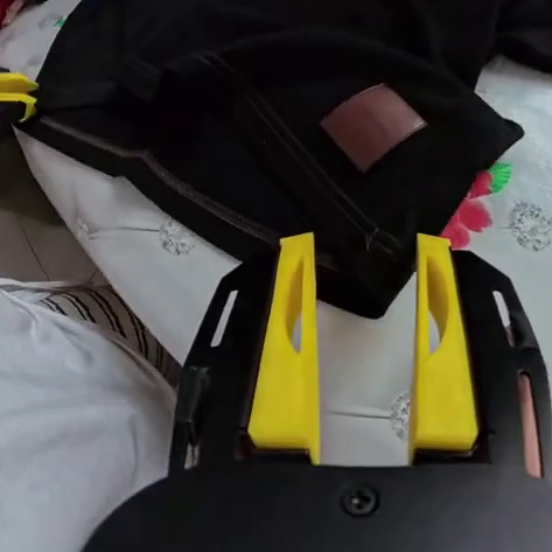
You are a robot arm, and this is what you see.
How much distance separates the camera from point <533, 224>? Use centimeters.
about 18.8 centimeters
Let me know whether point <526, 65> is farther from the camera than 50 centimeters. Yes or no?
no
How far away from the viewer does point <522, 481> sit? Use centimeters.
about 3.9 centimeters
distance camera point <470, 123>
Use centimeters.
about 17.6 centimeters
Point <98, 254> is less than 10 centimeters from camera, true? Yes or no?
no
